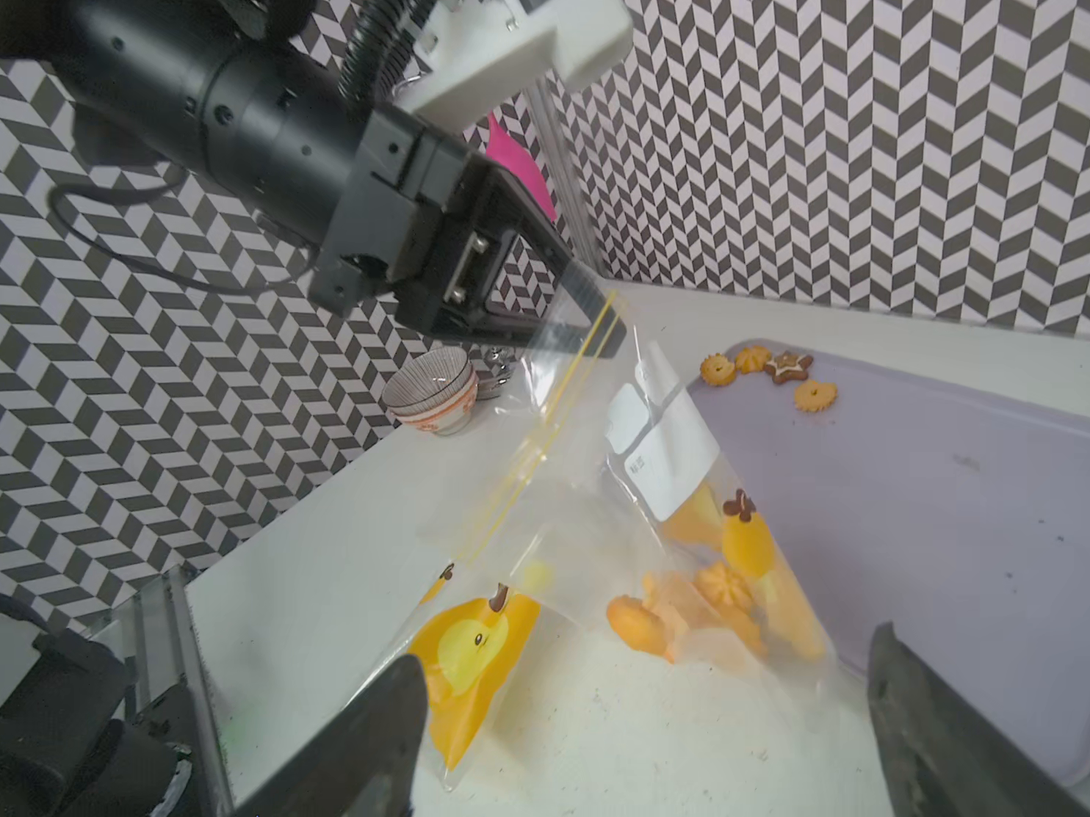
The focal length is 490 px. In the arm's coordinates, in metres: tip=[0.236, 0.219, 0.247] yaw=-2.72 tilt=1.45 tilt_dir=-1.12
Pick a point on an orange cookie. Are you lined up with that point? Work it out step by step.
Orange cookie: at (817, 393)
Going straight down, the gripper lands: below the image
Gap right in the image ≈ 0.166 m
Gap up in the image ≈ 0.351 m
Image right, in the arm's axes = (cos(yaw), sin(yaw)) = (cos(-2.72), sin(-2.72)) = (-0.912, -0.409)
Image up, in the arm's axes = (-sin(yaw), cos(yaw)) = (0.409, -0.912)
Move = gap right · image right + gap up · image up = 0.166 · (-0.912, -0.409) + 0.351 · (0.409, -0.912) = (-0.008, -0.388) m
New position = tip + move = (0.236, 0.219) + (-0.008, -0.388) = (0.228, -0.169) m
Length of the move = √((-0.008)² + (-0.388)²) = 0.388 m
Lined up (within 0.02 m)? 0.388 ≥ 0.02, so no
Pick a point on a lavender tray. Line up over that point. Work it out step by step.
Lavender tray: at (969, 515)
Going straight down, the gripper lands: below the image
Gap right in the image ≈ 0.217 m
Gap up in the image ≈ 0.198 m
Image right, in the arm's axes = (cos(yaw), sin(yaw)) = (cos(-2.72), sin(-2.72)) = (-0.912, -0.409)
Image up, in the arm's axes = (-sin(yaw), cos(yaw)) = (0.409, -0.912)
Move = gap right · image right + gap up · image up = 0.217 · (-0.912, -0.409) + 0.198 · (0.409, -0.912) = (-0.117, -0.269) m
New position = tip + move = (0.236, 0.219) + (-0.117, -0.269) = (0.119, -0.050) m
Length of the move = √((-0.117)² + (-0.269)²) = 0.293 m
Lined up before moving (within 0.02 m)? 0.293 ≥ 0.02, so no
